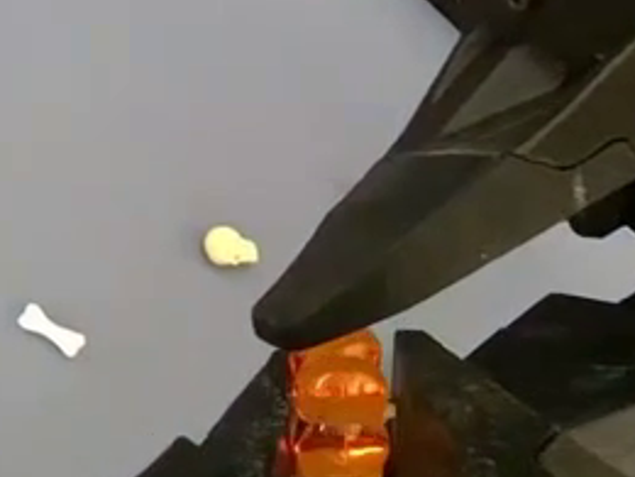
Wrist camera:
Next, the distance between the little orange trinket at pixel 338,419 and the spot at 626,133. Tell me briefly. Roughly 5.4 cm in a straight line.
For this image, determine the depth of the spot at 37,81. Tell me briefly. 32.7 cm or so.
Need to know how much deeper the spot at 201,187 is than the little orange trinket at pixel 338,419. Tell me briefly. By about 26.3 cm.
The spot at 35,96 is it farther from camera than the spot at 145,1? No.
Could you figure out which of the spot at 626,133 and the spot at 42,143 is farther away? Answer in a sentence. That would be the spot at 42,143.
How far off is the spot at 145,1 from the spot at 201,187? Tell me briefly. Best guess: 10.0 cm.
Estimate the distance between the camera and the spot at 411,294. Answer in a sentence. I'd estimate 10.1 cm.
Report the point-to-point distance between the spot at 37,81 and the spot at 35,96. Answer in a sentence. My estimate is 0.8 cm.
